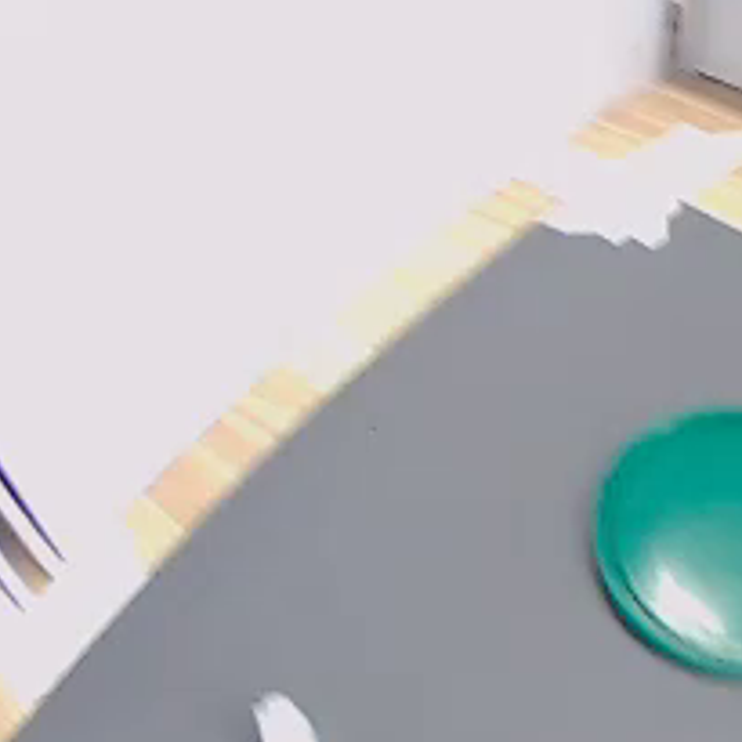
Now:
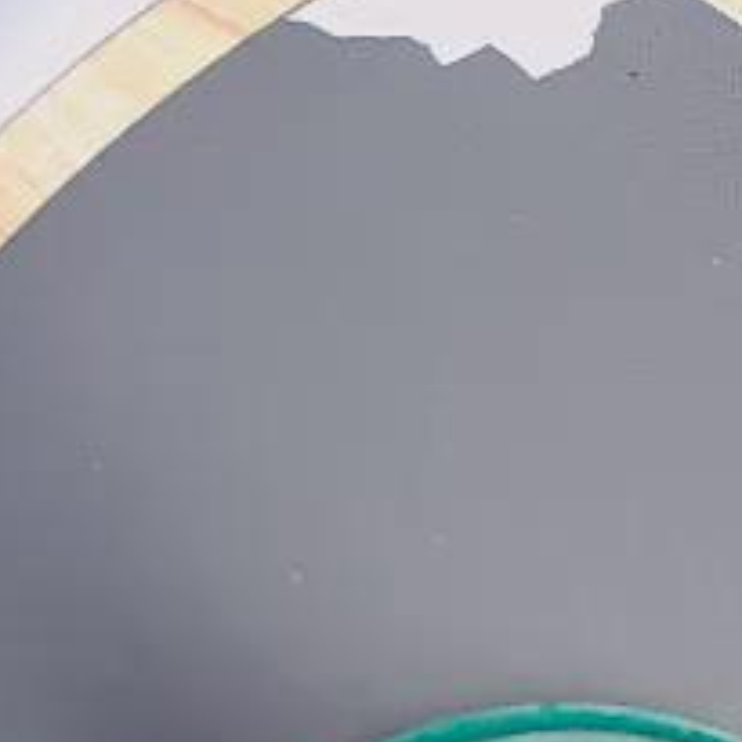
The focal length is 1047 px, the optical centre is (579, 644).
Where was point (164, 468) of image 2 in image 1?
[557, 374]
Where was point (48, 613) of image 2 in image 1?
[515, 418]
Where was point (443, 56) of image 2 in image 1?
[619, 246]
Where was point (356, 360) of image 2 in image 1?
[621, 341]
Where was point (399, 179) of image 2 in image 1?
[618, 289]
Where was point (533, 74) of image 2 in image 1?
[655, 252]
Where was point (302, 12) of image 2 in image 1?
[551, 227]
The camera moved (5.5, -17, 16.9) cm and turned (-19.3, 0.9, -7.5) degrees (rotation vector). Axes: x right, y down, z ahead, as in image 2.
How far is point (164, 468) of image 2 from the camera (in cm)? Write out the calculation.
Match in image 1: (557, 374)
Lens distortion: too large to triangulate
Depth by eye ≈ 11.1 cm
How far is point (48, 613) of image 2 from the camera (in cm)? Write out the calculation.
Match in image 1: (515, 418)
Lens distortion: too large to triangulate
Depth by eye ≈ 10.8 cm
